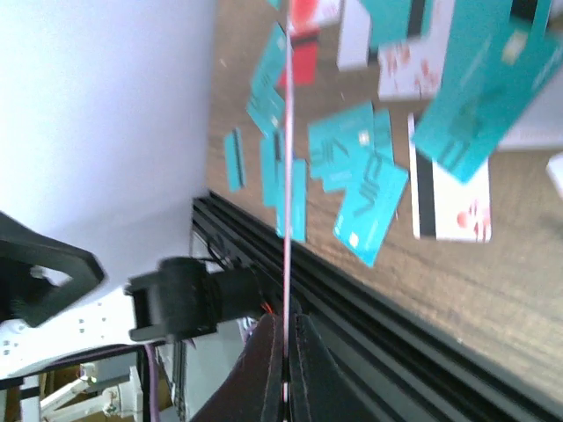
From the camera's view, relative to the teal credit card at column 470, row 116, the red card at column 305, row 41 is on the left.
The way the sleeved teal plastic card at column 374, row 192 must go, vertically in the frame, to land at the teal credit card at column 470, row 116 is up.
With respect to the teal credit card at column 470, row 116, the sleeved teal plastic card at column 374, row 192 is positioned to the left in the frame.
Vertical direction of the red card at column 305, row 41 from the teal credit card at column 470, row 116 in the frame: up
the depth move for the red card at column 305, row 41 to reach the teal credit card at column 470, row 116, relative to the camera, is closer
